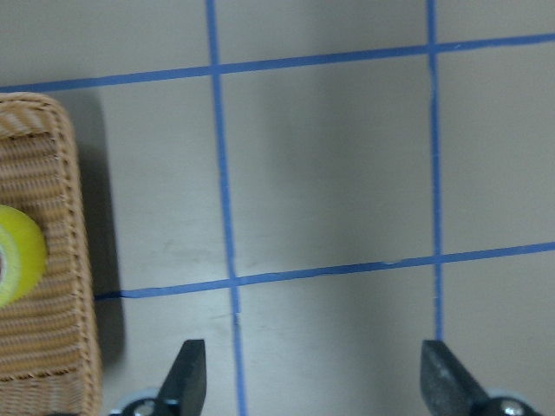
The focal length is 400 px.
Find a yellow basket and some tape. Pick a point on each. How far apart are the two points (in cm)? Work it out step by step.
Yellow basket: pixel (48, 347), depth ≈ 45.7 cm
Tape: pixel (22, 238), depth ≈ 40.4 cm
Offset in the image plane ≈ 12.8 cm
Depth offset = 45.7 - 40.4 = 5.3 cm
Straight-line distance = √(offset in the image plane² + depth offset²) = √(12.8² + 5.3²) = 13.9 cm
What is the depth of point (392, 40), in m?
0.449
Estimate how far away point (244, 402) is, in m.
0.487
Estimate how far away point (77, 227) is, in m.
0.393
